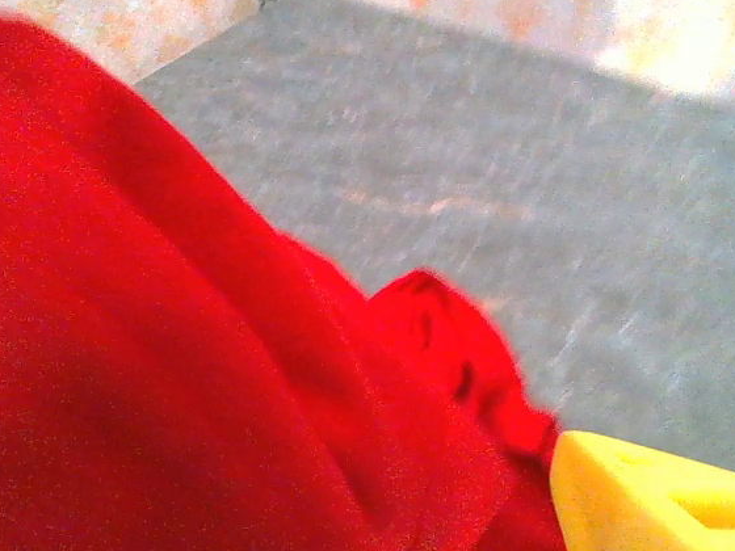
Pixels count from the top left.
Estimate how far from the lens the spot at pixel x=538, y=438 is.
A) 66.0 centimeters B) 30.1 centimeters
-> B
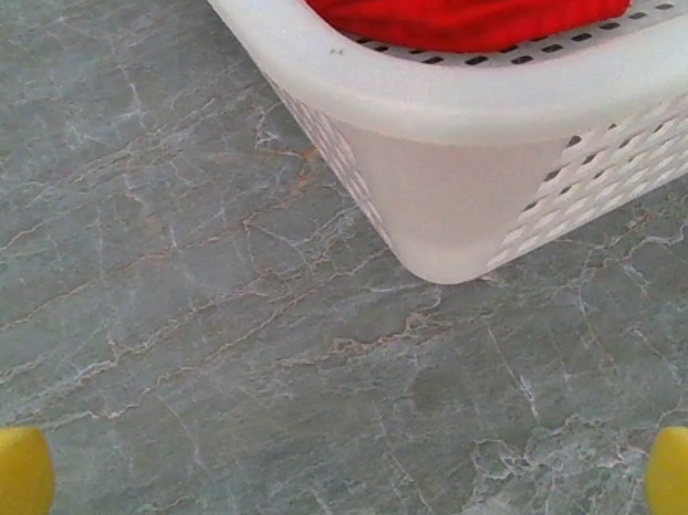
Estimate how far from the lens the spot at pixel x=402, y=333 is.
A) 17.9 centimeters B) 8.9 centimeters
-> A
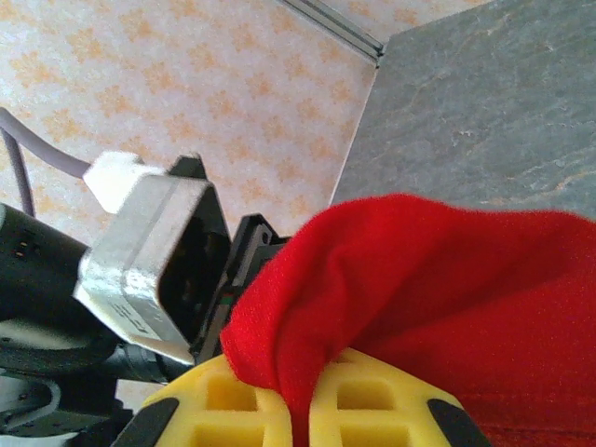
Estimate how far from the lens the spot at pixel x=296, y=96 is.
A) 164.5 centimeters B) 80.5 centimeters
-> B
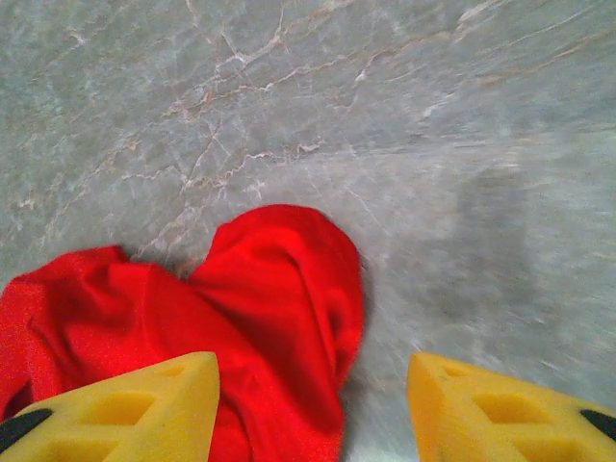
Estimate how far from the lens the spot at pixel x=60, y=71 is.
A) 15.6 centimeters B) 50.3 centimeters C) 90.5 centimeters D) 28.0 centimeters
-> D
